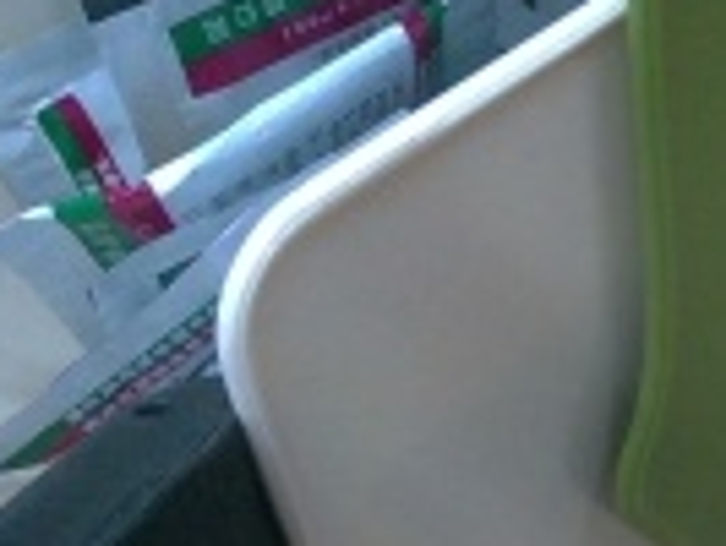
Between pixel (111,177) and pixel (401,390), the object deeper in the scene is pixel (111,177).
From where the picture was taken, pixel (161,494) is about 0.071 metres away.
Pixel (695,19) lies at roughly 0.095 metres from the camera.
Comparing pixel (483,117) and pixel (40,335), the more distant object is pixel (40,335).
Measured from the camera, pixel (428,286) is 0.083 metres away.
